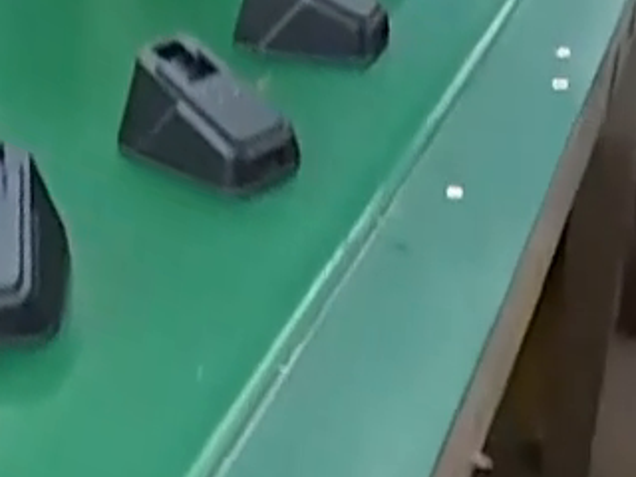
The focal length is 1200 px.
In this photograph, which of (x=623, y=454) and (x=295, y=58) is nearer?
(x=295, y=58)

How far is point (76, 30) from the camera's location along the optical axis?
3.405ft

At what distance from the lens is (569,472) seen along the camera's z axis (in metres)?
1.212

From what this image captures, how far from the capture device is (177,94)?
45.7 cm

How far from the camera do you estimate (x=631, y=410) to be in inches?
53.43

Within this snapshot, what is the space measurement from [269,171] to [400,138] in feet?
0.449

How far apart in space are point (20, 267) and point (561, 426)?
2.936 feet

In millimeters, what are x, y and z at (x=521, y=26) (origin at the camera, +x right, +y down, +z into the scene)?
(127, -132, 739)

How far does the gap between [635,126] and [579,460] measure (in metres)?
0.438

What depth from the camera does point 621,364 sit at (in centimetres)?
142.2

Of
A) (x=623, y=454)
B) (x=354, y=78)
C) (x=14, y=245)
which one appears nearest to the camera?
(x=14, y=245)

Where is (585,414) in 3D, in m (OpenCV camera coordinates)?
(0.264, 0.174, 1.181)

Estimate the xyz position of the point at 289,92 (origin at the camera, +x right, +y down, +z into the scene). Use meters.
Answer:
(-0.013, -0.068, 0.558)

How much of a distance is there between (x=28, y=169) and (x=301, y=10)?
0.208 meters

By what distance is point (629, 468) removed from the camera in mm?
1315

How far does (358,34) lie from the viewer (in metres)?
0.551

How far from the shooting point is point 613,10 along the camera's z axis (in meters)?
0.761

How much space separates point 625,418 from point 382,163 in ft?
2.815

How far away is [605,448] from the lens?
4.352 feet

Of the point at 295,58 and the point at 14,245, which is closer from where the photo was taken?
the point at 14,245

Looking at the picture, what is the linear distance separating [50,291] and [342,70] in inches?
9.02

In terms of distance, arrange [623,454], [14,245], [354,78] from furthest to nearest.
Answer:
[623,454] > [354,78] > [14,245]
